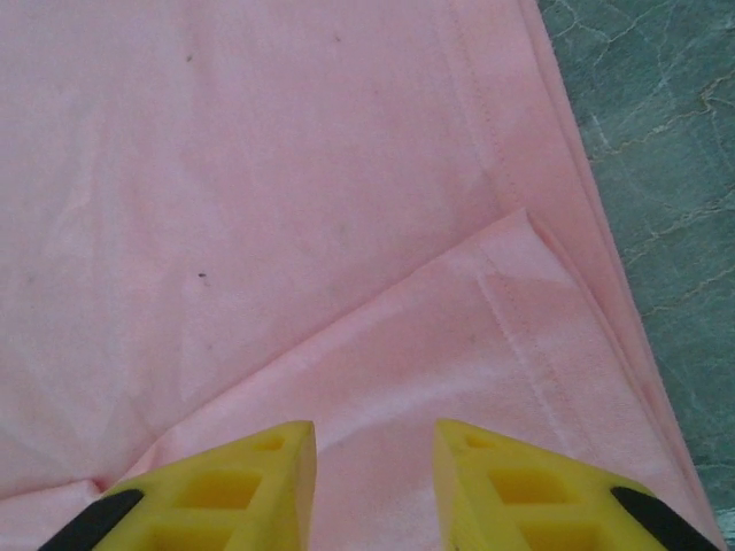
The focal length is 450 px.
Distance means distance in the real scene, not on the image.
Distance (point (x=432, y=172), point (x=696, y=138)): 0.070 metres
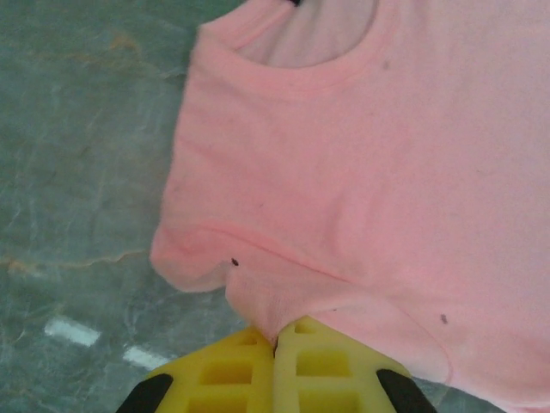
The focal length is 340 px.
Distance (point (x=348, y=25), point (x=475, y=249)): 0.199 metres
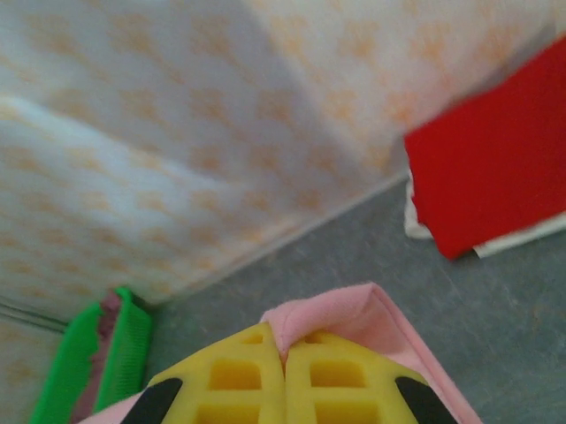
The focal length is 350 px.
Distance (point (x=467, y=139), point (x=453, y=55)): 0.116 metres
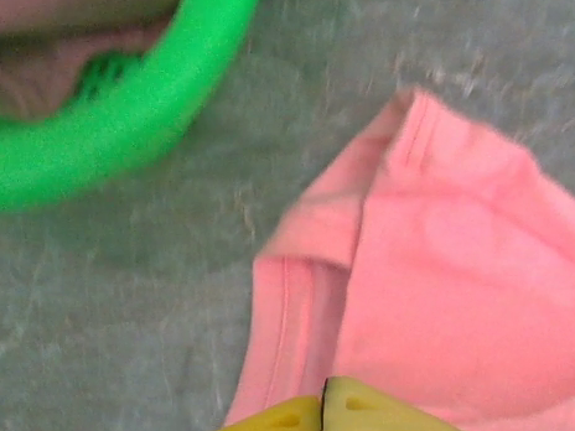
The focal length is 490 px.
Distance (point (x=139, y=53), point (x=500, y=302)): 0.175 metres
